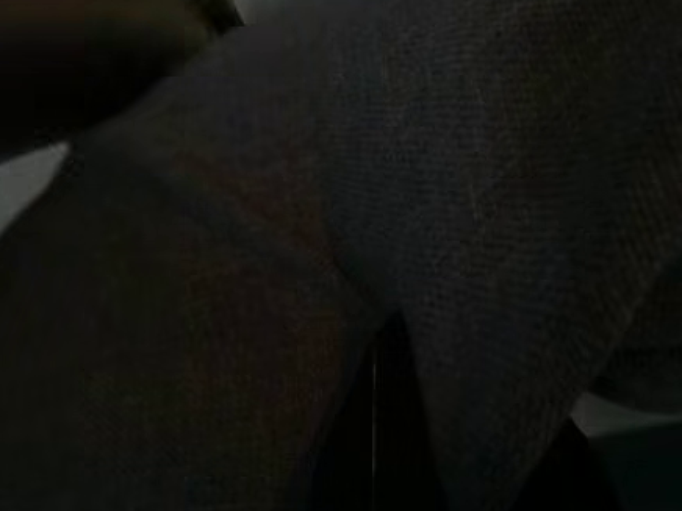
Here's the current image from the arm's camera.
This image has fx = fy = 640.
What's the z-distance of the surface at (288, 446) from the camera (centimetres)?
~9.8 centimetres.

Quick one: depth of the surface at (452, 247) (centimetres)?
~7.1 centimetres.

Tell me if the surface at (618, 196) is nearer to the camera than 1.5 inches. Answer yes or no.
No.

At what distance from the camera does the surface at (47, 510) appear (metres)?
~0.104 metres.

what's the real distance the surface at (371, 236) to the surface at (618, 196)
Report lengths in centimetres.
~3.9 centimetres.

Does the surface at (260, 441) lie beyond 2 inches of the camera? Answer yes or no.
Yes.

